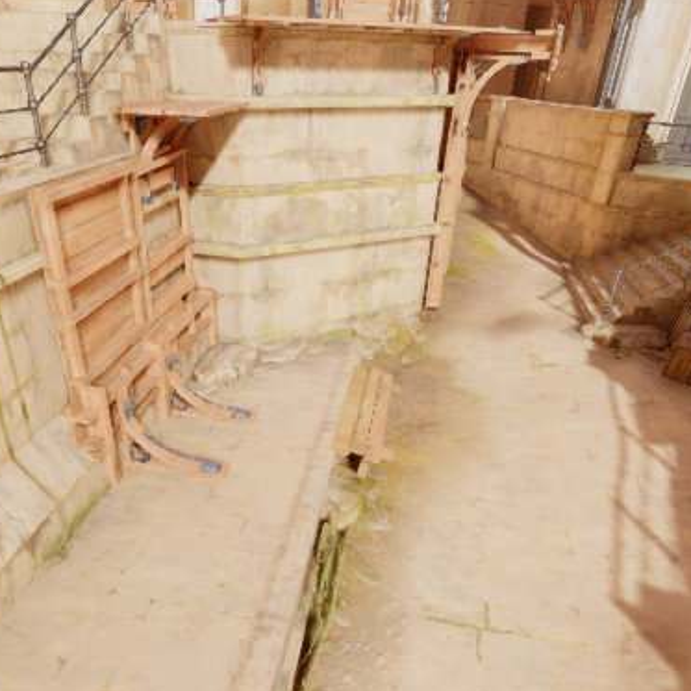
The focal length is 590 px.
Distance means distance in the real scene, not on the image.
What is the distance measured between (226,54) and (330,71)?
171cm

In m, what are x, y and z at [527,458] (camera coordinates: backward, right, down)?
(-9.13, 2.74, 1.78)

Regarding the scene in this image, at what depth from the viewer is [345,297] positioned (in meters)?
11.7

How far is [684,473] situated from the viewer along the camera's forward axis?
870cm

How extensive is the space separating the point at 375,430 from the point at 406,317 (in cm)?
389

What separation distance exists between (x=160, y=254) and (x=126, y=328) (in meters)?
1.35

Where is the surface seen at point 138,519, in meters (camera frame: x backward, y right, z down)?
(-6.64, -2.48, 2.08)

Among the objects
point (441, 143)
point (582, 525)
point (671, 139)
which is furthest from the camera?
point (671, 139)

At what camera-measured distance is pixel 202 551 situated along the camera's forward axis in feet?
20.5

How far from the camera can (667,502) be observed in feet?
27.2

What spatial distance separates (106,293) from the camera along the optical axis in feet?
23.5

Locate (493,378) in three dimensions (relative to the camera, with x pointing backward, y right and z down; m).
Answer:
(-10.99, 2.63, 0.68)

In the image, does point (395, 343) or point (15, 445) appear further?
point (395, 343)

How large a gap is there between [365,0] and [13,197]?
882 centimetres

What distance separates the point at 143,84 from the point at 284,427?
16.8ft

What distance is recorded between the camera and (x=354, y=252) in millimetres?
11447

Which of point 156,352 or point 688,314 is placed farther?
point 688,314

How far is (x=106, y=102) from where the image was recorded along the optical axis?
298 inches

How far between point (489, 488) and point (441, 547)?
1.38 metres

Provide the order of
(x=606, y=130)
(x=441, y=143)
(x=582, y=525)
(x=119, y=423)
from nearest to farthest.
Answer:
(x=119, y=423), (x=582, y=525), (x=441, y=143), (x=606, y=130)

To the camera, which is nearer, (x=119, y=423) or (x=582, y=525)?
(x=119, y=423)

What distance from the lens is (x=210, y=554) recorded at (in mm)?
6205

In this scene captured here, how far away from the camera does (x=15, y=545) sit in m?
5.41
